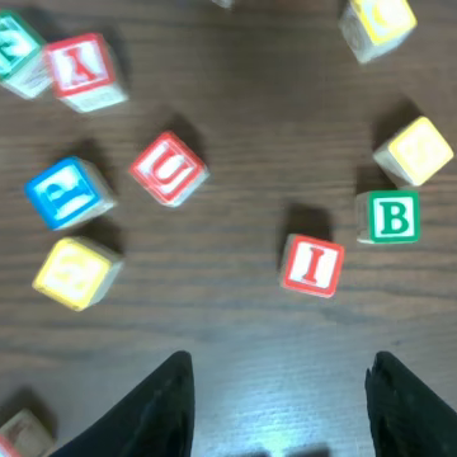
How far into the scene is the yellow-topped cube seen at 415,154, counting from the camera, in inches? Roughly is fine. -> 9 inches
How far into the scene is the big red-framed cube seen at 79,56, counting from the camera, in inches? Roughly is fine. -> 9 inches
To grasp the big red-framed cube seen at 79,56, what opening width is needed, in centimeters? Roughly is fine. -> 3 centimeters
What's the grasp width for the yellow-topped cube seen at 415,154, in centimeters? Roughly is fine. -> 4 centimeters
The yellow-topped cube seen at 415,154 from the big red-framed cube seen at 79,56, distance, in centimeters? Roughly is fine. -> 19 centimeters
